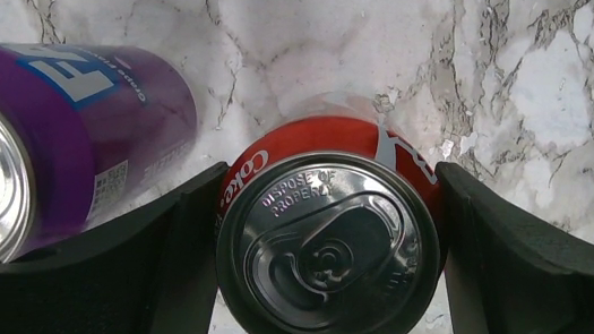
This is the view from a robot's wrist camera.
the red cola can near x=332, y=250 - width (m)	0.062
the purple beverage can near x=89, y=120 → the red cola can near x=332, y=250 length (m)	0.075
